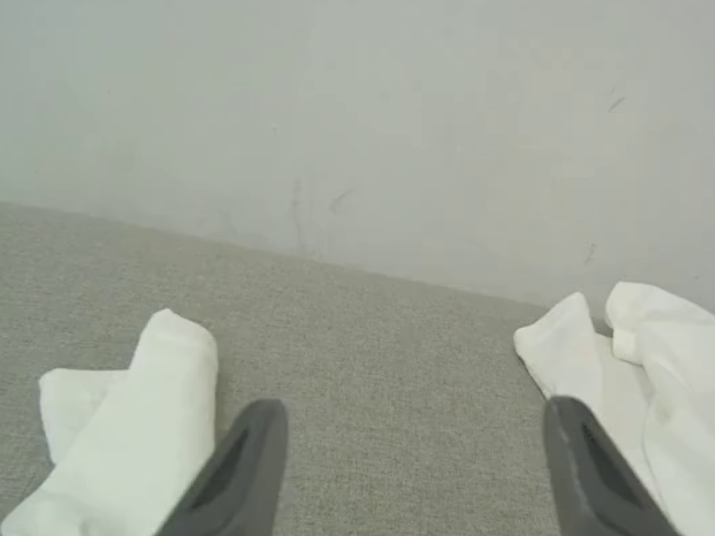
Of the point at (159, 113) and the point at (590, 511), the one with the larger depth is the point at (159, 113).
